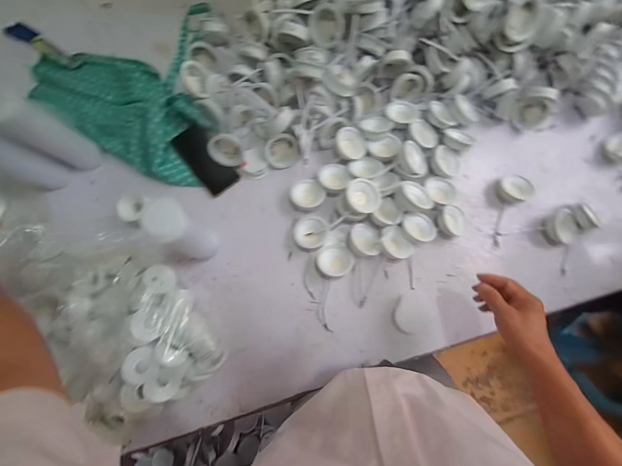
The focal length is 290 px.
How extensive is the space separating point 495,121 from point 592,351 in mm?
1003

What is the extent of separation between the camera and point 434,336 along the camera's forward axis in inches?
22.84

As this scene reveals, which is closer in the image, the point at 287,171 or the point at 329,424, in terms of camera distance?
the point at 329,424

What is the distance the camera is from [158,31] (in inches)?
27.78

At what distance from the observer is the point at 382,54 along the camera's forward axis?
0.60m

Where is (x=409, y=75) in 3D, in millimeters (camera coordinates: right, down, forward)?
(215, -345, 626)

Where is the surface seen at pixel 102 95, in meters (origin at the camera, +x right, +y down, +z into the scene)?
(-0.474, -0.312, 0.652)

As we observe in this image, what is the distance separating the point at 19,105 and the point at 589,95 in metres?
1.10

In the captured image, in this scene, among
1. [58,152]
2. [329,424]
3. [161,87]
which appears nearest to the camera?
[329,424]

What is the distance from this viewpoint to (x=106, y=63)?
0.67 m

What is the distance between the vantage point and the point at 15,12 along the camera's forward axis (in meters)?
0.66

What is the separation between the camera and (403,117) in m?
0.65

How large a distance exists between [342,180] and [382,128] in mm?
150

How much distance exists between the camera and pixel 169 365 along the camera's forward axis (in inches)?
19.85

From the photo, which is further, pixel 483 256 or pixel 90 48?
pixel 90 48

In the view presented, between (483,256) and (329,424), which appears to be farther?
(483,256)

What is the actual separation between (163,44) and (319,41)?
405mm

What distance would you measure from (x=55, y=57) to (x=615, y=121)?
49.65 inches

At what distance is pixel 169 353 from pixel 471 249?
62.5 cm

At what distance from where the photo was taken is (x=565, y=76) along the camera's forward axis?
23.84 inches

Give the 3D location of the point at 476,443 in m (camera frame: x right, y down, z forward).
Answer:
(0.142, 0.181, 0.246)

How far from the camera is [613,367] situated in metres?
1.00

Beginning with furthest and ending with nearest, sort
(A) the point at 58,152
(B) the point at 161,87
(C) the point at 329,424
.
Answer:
(B) the point at 161,87
(A) the point at 58,152
(C) the point at 329,424
